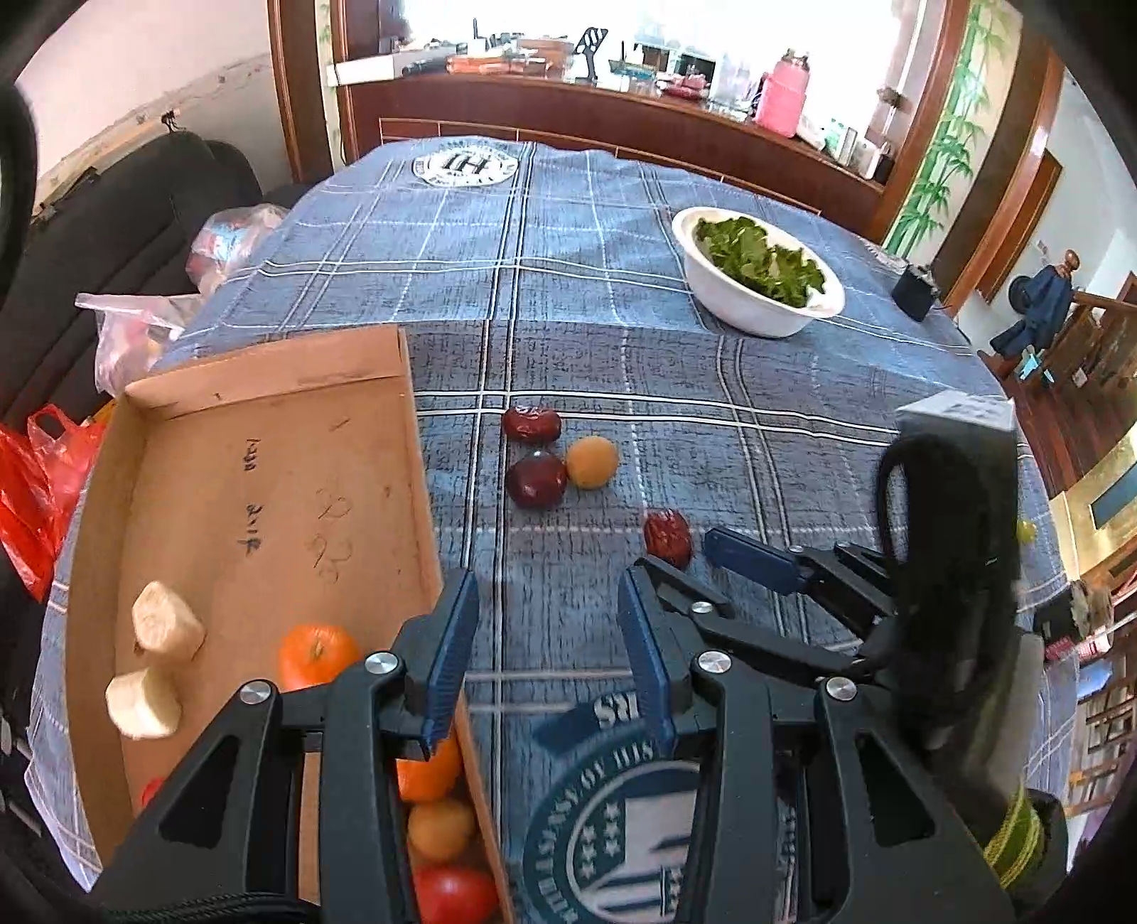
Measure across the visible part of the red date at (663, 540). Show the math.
Real size: about 2.1 cm
Opposite edges: (645, 542), (691, 537)
Apparent size = sqrt((691 - 645)^2 + (542 - 537)^2) = 46 px
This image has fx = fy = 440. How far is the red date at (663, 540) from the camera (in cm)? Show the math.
Depth = focal length * real size / apparent size = 440 * 2.1 / 46 = 20.1 cm
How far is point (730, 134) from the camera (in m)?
0.534
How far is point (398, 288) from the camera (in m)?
0.297
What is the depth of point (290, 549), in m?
0.182
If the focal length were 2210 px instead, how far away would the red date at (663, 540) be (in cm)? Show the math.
Depth = focal length * real size / apparent size = 2210 * 2.1 / 46 = 100.9 cm
